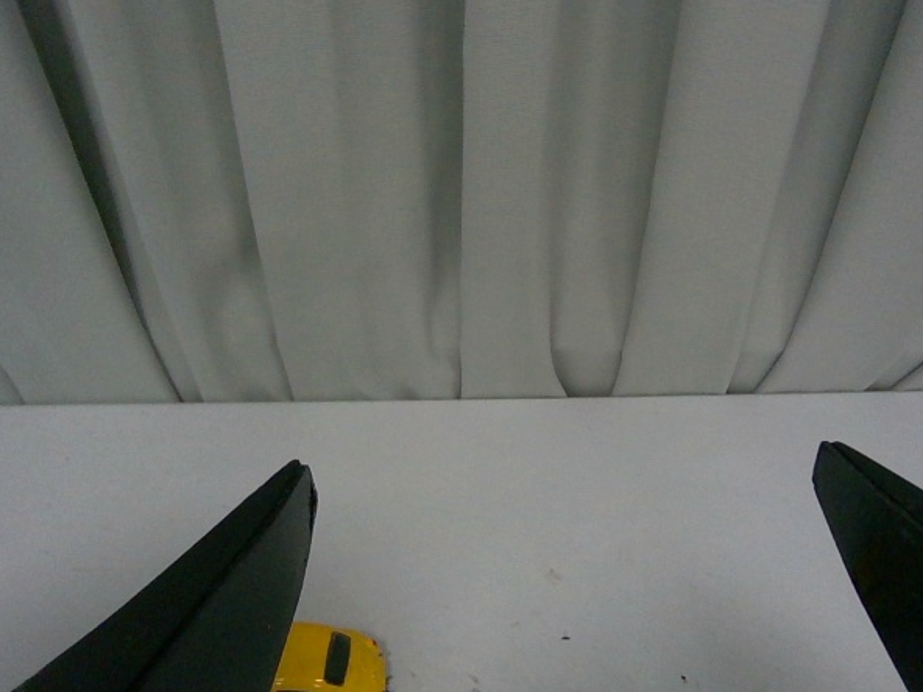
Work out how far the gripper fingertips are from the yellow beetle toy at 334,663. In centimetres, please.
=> 26.4
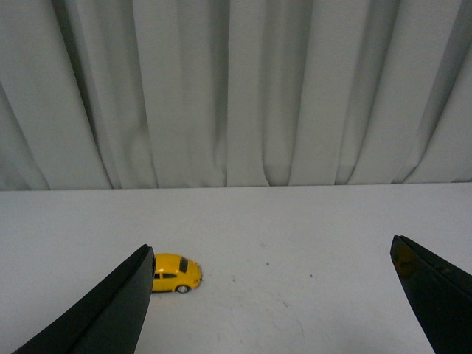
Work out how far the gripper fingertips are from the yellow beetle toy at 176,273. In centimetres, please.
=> 27.7
